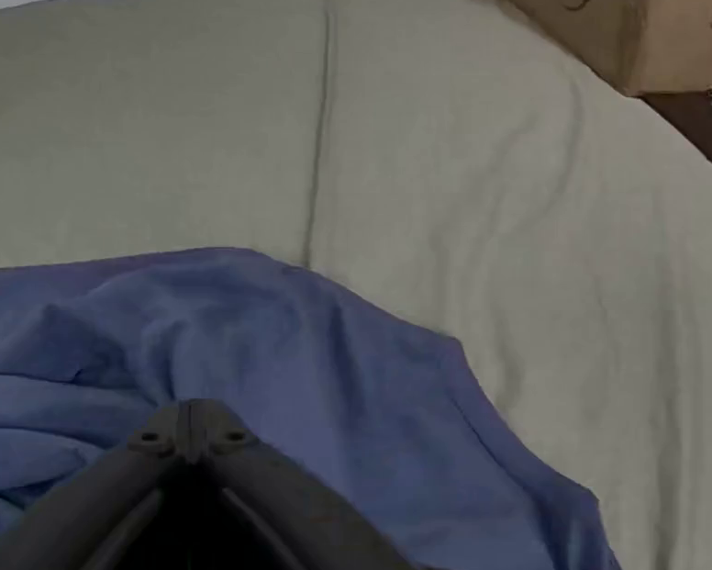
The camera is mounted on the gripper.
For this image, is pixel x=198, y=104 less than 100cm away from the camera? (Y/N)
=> Y
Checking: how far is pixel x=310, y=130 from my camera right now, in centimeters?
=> 48.7cm
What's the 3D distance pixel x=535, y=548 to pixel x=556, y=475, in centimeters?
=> 4.6cm
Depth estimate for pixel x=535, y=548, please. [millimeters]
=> 245mm
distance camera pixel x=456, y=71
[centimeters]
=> 58.5cm
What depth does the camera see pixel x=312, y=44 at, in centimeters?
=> 62.0cm
